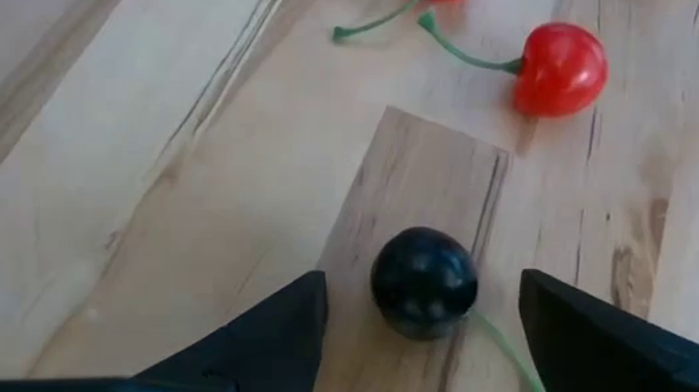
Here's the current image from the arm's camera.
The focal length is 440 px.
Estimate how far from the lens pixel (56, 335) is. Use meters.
0.106 meters
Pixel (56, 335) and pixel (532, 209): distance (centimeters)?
12.4 centimeters
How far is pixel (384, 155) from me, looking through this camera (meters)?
0.123 meters
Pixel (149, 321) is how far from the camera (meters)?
0.107 meters
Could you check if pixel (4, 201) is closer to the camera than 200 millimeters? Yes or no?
yes
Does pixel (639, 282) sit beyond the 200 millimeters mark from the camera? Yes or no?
no
